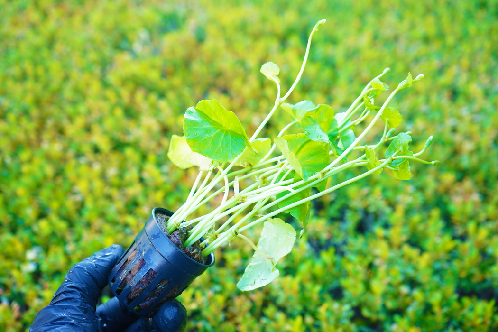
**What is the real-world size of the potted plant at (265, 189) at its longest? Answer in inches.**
9.1

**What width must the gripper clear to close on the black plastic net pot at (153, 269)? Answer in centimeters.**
4.6

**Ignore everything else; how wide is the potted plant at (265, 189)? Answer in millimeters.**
105

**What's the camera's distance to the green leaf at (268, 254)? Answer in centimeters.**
25.0

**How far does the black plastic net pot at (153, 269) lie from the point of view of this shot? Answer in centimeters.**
23.2

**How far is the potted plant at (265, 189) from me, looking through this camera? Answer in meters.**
0.243

